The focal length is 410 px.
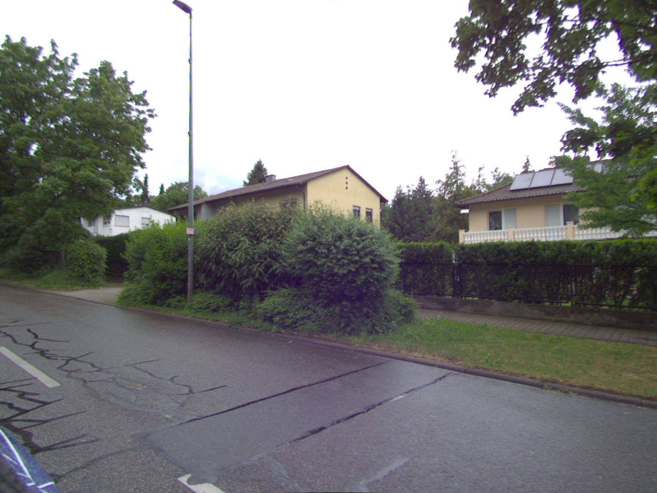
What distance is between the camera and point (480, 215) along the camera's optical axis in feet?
86.7

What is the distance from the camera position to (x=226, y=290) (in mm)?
11202

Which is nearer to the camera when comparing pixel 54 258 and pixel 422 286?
pixel 422 286

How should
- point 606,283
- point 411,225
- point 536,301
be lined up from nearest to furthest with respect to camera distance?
point 606,283 → point 536,301 → point 411,225

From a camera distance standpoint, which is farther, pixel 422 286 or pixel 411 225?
pixel 411 225

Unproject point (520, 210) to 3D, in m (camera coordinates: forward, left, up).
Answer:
(24.82, -11.81, 2.17)

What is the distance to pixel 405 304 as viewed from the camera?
9.25m

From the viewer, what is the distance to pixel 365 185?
3843 centimetres

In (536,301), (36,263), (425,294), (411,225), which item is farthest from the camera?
(411,225)

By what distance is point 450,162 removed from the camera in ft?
121

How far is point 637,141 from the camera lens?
556cm

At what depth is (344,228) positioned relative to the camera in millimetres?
8699

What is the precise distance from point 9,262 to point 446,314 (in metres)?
26.1

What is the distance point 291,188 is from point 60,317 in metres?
24.1

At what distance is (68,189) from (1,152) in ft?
28.6

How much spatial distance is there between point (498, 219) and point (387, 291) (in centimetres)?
2088

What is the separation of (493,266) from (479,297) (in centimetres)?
89

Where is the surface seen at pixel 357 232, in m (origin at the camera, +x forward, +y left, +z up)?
(8.48, -0.62, 0.28)

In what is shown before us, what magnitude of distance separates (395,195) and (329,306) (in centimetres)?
5527

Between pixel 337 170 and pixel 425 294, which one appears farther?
pixel 337 170

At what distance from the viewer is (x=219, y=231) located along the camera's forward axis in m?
11.6

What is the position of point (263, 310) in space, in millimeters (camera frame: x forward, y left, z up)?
(9605, 1524, -1457)

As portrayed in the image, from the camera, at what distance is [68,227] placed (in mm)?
20372
